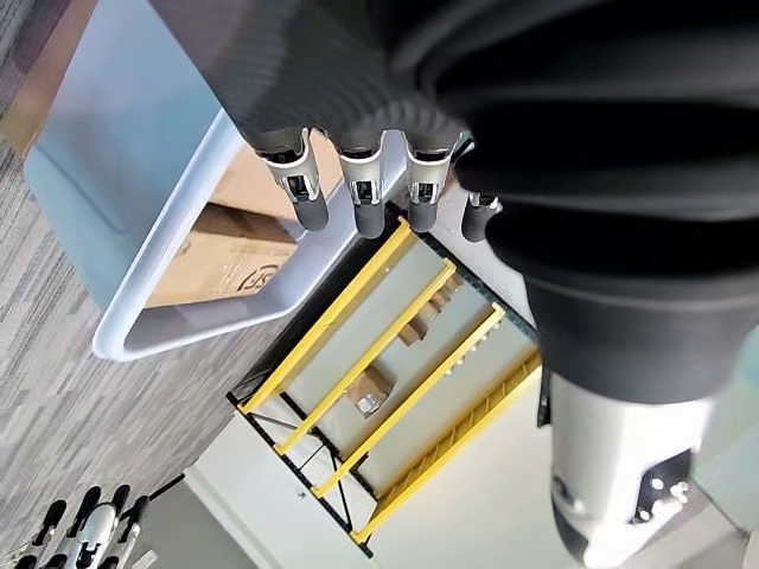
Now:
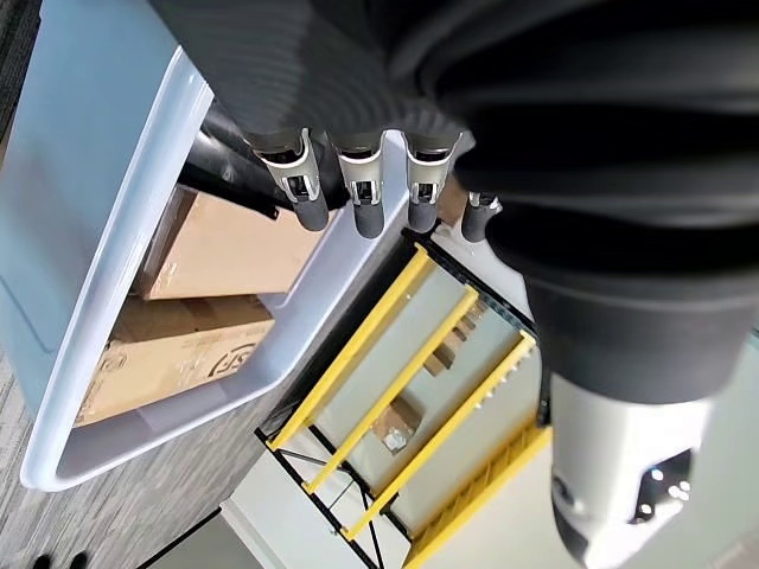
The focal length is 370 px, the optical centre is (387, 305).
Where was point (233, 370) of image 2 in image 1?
[255, 290]
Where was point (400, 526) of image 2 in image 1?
[367, 487]
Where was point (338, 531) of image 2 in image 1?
[309, 489]
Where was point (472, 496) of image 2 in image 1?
[437, 456]
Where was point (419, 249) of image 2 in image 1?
[402, 223]
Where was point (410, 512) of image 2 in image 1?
[377, 473]
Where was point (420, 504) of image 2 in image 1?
[387, 465]
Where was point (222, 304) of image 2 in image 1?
[255, 221]
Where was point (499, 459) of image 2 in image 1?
[464, 422]
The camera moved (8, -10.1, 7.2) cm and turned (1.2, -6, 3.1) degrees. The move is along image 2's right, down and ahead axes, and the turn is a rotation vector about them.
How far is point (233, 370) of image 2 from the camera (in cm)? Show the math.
In image 1: (255, 290)
Lens distortion: small
Corrected for the turn = (255, 290) rotated by (-1.2, 6, -3.1) degrees = (297, 304)
Shift in y = 304 − 370 = -66 px
Pixels from centre = 304 − 305 = -1 px
Depth = (focal length × move down − pixels from centre × move ahead) ÷ shift = (370 × (-10.1) − (-1) × 7.2) ÷ (-66) = (-3737 − (-7.2)) ÷ (-66) = -3729.8 ÷ (-66) = 56.5 cm
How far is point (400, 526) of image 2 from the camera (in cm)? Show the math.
In image 1: (367, 487)
Lens distortion: small
Corrected for the turn = (367, 487) rotated by (-1.2, 6, -3.1) degrees = (416, 497)
Shift in y = 497 − 526 = -29 px
Pixels from centre = 497 − 305 = 192 px
Depth = (focal length × move down − pixels from centre × move ahead) ÷ shift = (370 × (-10.1) − 192 × 7.2) ÷ (-29) = (-3737 − 1382.4) ÷ (-29) = -5119.4 ÷ (-29) = 176.5 cm
